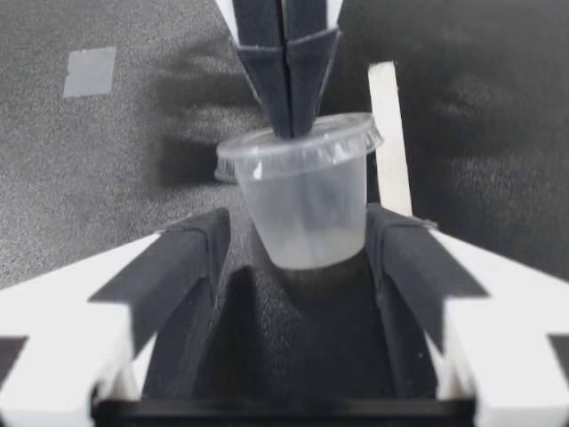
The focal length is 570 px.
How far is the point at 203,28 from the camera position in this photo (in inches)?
8.27

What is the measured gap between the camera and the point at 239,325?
16.5cm

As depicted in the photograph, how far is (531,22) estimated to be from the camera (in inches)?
7.58

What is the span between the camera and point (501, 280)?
3.04 inches

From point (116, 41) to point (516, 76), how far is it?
143 mm

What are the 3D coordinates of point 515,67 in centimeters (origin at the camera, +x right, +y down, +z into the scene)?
(7.7, -5.1, 18.7)

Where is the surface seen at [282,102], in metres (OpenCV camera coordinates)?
(0.000, -0.029, 0.138)

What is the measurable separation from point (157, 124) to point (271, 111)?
0.069 m

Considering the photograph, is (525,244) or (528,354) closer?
(528,354)

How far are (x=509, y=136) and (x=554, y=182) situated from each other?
20mm

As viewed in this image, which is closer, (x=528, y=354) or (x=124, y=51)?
(x=528, y=354)

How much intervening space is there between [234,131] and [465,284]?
0.128 m

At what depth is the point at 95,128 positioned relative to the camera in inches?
7.81

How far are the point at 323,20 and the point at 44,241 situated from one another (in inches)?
4.53

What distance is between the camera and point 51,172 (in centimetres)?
19.4

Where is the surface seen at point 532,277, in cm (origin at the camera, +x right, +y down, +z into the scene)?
(3.5, 0.8, 7.8)

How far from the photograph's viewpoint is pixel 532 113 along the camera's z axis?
17.9cm

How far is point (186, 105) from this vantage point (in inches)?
7.77

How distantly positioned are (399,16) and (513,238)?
3.52 inches

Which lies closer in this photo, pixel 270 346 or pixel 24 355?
pixel 24 355

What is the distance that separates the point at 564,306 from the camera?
0.230ft
